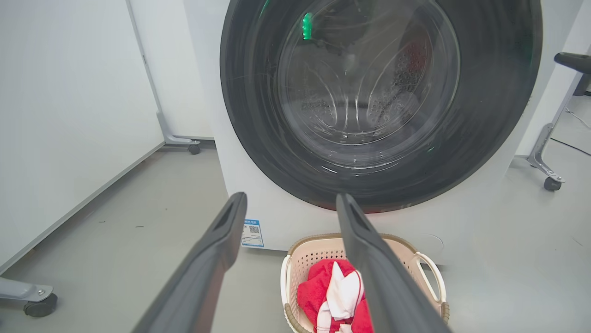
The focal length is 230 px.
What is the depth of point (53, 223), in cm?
67.2
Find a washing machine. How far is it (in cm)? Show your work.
Position in the image: (368, 91)
Edge pixels: (214, 131), (524, 131)
Apparent size = 524 − 214 = 310 px
Physical size ≈ 55.3 cm
Distance from the camera = focal length × physical size ÷ apparent size = 230 × 55.3 ÷ 310 = 41.0 cm
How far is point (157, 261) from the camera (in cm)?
63.3
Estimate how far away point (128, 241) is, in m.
0.701
